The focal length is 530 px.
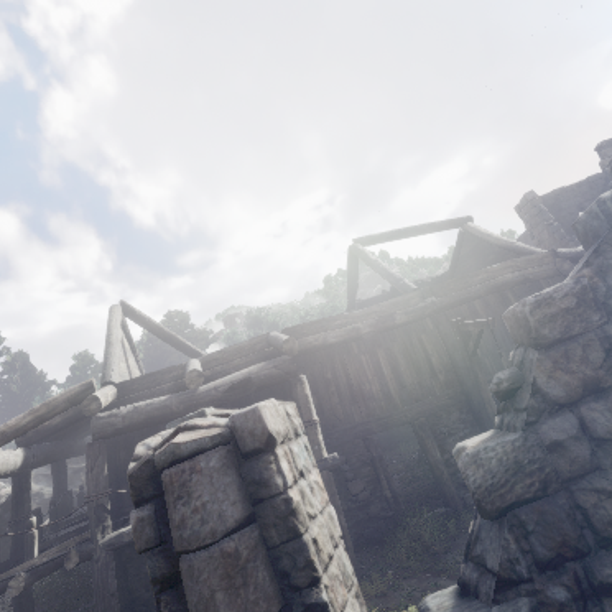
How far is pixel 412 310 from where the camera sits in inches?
613

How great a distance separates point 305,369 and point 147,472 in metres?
10.2

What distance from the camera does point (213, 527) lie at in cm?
424

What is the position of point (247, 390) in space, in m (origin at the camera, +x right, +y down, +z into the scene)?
(-1.31, 1.80, 12.32)

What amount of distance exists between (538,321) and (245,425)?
2.56m

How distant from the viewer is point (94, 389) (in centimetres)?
1209

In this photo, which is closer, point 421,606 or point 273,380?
point 421,606

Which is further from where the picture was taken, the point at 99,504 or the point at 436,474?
the point at 436,474

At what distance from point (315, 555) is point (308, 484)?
692mm

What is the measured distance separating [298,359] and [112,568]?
20.4 feet

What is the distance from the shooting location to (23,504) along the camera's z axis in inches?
534

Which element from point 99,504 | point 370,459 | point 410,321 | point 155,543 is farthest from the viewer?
point 410,321

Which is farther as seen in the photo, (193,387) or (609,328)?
(193,387)

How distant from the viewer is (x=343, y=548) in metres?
5.42

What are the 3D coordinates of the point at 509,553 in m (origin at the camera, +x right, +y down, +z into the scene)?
(1.52, 1.80, 4.30)

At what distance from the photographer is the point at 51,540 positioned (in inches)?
525

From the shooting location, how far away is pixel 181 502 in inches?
170

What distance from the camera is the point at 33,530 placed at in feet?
37.2

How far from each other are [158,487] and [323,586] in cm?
151

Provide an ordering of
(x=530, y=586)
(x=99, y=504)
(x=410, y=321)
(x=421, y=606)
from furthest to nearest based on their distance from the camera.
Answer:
(x=410, y=321) > (x=99, y=504) > (x=421, y=606) > (x=530, y=586)

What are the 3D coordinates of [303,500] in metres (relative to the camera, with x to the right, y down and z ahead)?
(-0.02, 1.58, 4.74)

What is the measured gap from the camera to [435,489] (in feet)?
55.2

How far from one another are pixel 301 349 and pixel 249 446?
10276 mm
